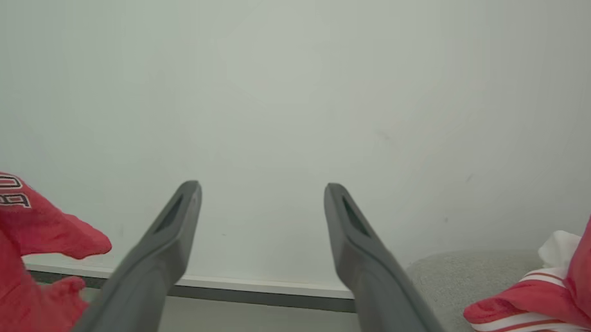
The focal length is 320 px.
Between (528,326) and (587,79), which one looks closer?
(528,326)

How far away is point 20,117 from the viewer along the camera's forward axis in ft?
2.07

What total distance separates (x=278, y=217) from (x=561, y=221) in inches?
21.63

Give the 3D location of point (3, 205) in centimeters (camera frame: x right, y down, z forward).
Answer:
(-19.1, 2.7, 18.4)

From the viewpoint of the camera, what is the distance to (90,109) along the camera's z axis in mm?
612

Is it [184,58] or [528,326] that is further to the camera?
[184,58]

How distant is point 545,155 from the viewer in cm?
59.0

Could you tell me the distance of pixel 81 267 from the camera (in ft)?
2.49

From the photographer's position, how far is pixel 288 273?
28.79 inches

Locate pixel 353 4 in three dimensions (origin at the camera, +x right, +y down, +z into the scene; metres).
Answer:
(0.097, -0.269, 0.513)

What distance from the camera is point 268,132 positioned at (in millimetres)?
607

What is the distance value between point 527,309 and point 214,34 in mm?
562

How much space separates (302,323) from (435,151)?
0.46 m

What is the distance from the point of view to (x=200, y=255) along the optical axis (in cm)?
73.1

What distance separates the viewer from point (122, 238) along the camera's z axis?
2.394ft

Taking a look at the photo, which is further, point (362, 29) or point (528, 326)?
point (362, 29)

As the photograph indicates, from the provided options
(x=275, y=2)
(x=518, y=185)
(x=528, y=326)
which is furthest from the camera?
(x=518, y=185)

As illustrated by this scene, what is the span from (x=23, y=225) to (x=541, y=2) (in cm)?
71.5

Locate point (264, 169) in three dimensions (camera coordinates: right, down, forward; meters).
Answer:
(-0.065, 0.008, 0.637)

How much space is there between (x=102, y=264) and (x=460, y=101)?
0.88 m

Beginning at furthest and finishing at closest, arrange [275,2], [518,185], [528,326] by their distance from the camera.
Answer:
[518,185], [275,2], [528,326]

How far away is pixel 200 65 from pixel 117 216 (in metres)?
0.42

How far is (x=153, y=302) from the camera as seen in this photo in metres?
0.07
